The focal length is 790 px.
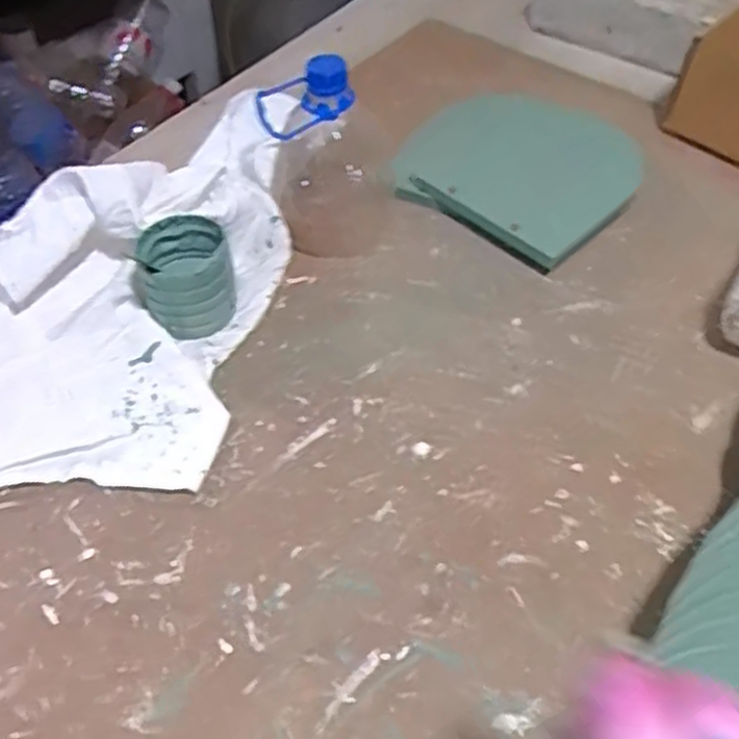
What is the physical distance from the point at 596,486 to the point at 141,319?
0.332 metres

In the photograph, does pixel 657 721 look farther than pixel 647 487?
No

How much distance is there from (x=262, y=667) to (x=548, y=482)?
0.208 meters

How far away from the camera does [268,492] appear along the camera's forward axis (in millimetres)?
493

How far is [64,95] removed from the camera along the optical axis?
5.069ft

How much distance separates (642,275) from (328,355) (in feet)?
0.838

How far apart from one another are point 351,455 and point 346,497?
32 mm

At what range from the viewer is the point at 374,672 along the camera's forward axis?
42.4cm

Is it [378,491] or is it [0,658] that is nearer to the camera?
[0,658]

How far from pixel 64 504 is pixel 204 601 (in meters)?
0.116

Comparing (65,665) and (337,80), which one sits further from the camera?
(337,80)

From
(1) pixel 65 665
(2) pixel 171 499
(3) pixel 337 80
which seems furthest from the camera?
(3) pixel 337 80

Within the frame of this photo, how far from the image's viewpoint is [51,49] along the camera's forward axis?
152.5 cm

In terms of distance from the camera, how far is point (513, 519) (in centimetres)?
48.7

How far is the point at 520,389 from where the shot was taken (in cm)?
54.9

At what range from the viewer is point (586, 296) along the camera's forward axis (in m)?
0.606

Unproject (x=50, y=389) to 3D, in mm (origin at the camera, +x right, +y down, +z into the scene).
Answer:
(-221, 14, 541)

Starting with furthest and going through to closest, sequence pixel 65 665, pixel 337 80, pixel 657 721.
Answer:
pixel 337 80, pixel 65 665, pixel 657 721

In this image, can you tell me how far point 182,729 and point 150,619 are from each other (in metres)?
0.063

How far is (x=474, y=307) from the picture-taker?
59.0cm

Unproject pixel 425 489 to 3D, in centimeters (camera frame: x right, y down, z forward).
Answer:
(3.5, 7.6, 49.7)

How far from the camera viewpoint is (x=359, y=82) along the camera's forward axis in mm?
794

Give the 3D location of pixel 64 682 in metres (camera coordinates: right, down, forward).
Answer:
(-0.164, 0.168, 0.418)
